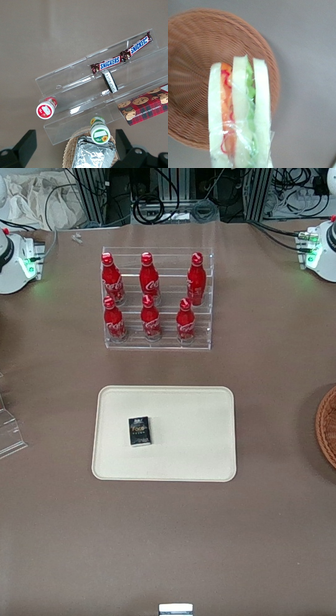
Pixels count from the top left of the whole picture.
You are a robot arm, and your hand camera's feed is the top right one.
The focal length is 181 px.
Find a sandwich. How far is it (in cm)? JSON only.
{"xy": [240, 131], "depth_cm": 11.4}
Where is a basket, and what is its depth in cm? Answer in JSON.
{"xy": [176, 85], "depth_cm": 41.2}
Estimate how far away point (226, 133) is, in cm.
11.3
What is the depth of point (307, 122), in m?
0.434
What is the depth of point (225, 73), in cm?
13.3
